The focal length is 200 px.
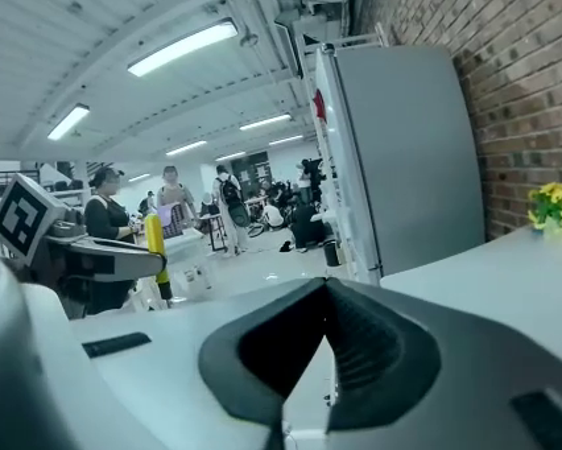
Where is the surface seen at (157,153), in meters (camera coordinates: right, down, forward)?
(-2.524, -1.306, 3.654)

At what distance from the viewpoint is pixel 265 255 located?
3.187 meters

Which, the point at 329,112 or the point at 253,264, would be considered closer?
the point at 329,112

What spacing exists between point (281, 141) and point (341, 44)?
2.620 m

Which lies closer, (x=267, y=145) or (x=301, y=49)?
(x=301, y=49)

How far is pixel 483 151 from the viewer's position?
0.505 m

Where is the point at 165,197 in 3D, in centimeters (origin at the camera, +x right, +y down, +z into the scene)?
(-151.5, -31.1, 251.0)

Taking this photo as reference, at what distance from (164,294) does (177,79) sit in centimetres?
334.1

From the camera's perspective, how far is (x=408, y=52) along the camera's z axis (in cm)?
45.1

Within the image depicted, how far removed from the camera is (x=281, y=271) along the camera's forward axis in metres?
2.523

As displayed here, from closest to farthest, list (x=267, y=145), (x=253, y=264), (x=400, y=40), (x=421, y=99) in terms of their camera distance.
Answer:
(x=421, y=99), (x=400, y=40), (x=253, y=264), (x=267, y=145)

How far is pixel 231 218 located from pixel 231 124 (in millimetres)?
1652

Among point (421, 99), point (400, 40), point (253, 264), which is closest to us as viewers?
point (421, 99)

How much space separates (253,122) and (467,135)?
11.016 feet

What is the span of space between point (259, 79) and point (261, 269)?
2923 mm

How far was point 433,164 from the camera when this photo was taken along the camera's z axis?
1.798 feet

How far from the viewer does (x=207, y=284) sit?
8.411 ft

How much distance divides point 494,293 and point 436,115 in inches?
23.77

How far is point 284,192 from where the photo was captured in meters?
3.843

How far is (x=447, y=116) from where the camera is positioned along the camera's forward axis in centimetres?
48.8

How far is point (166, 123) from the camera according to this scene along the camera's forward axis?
3341 millimetres

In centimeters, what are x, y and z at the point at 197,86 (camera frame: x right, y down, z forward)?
(-143.8, -210.5, 266.8)

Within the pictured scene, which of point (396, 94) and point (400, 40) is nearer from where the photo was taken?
point (396, 94)
